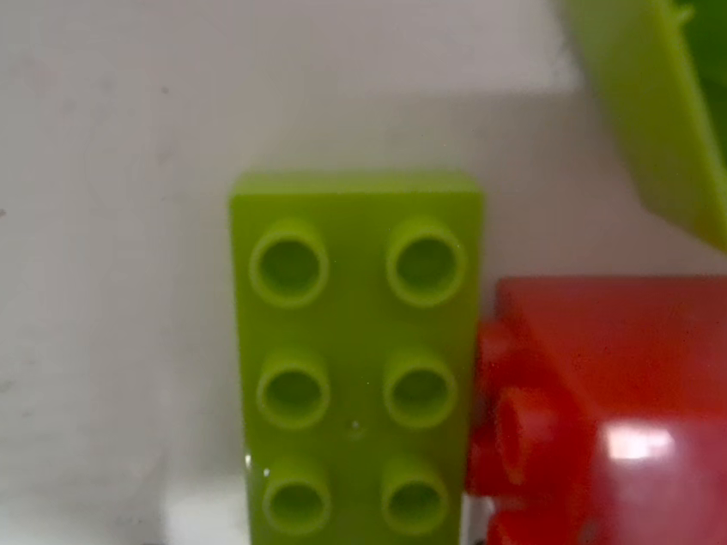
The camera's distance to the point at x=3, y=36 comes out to 69 mm.
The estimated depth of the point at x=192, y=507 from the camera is 96 mm.
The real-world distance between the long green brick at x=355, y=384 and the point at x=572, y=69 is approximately 47 mm.
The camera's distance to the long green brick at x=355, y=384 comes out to 77 mm.
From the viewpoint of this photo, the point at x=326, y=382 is 74 mm away.
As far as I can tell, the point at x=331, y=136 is 76 mm from the camera.
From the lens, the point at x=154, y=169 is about 76 mm away.
